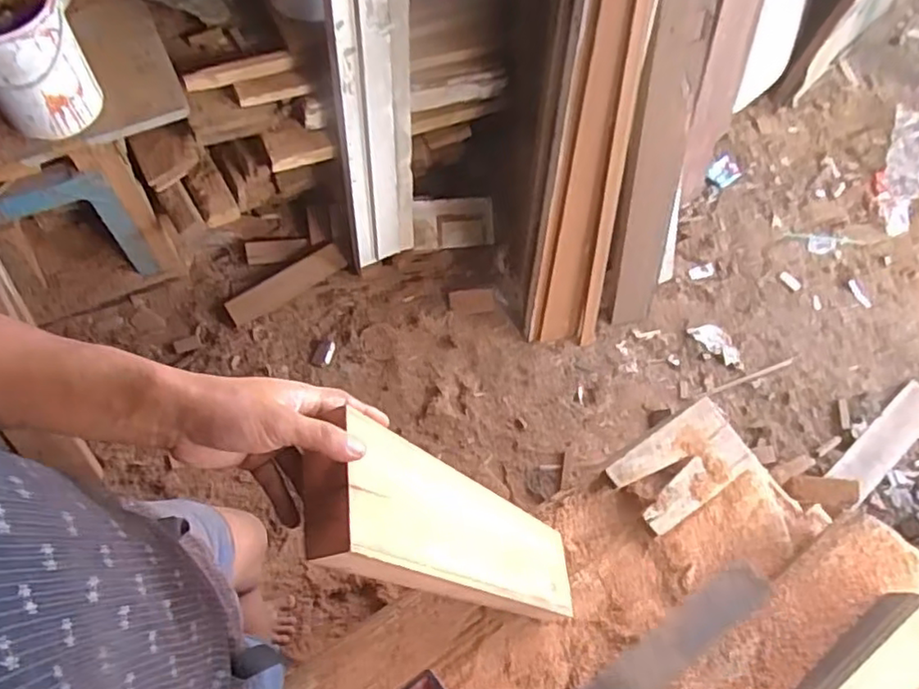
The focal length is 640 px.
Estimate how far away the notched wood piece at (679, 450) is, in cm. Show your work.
Edge pixels: (618, 490), (721, 410)
True size ≈ 18.8 cm
Apparent size = sqrt((721 - 618)^2 + (490 - 410)^2) = 130 px
Depth = focal length * true size / apparent size = 640 * 18.8 / 130 = 92.6 cm
